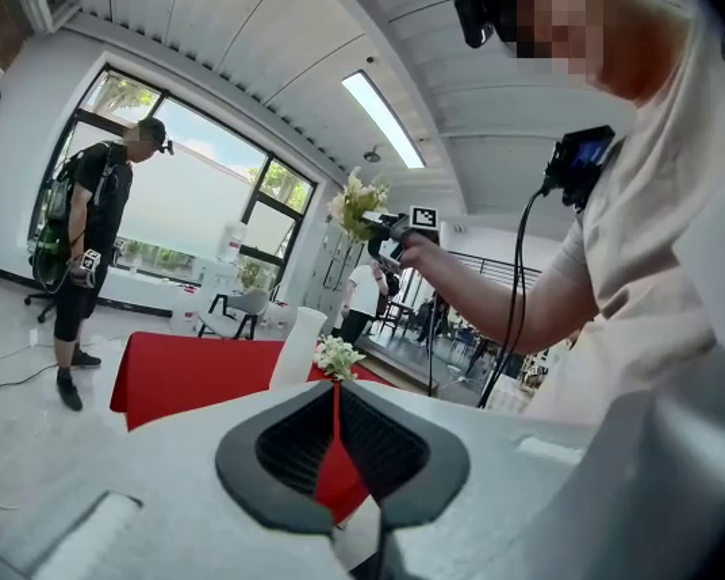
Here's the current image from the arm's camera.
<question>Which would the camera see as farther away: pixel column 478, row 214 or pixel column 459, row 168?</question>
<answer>pixel column 478, row 214</answer>
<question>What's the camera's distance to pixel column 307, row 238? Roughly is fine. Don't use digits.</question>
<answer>three hundred five centimetres</answer>
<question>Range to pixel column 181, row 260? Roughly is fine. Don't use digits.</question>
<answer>two hundred ten centimetres</answer>
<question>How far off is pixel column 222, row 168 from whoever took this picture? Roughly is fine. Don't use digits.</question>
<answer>two hundred twelve centimetres</answer>
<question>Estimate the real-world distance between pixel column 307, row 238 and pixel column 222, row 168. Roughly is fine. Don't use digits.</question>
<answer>one hundred sixty-one centimetres</answer>
